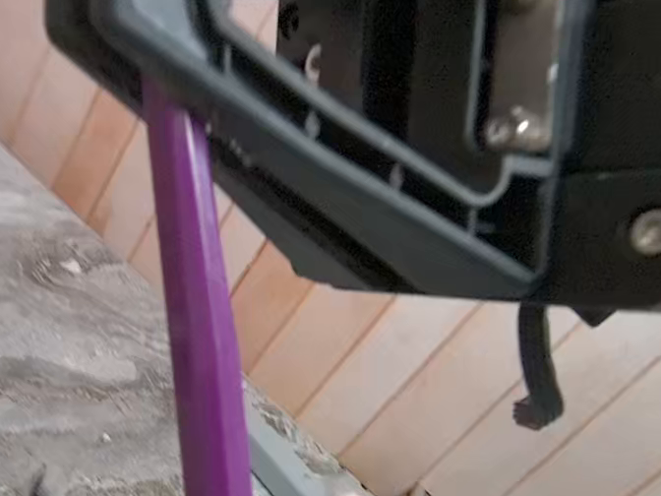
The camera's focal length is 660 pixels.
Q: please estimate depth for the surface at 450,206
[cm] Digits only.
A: 10.1
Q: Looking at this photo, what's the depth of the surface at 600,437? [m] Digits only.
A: 0.668
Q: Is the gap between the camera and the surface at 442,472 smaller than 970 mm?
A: Yes
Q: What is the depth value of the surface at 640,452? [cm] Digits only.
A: 66.5
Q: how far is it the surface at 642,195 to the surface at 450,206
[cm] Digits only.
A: 2.9
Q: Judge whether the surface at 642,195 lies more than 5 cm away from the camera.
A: Yes
